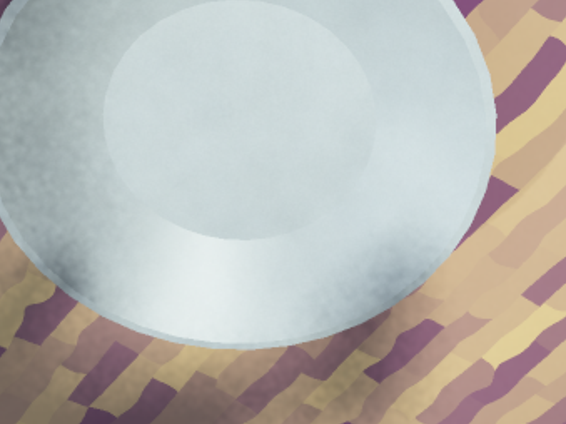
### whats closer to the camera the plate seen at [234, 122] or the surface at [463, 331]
plate seen at [234, 122]

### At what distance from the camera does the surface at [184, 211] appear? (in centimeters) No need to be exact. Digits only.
28

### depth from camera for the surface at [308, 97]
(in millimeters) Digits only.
262

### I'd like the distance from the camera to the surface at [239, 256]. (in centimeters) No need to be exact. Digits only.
29

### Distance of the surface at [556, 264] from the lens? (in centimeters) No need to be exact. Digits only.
31

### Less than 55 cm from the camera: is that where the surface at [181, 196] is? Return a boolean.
true

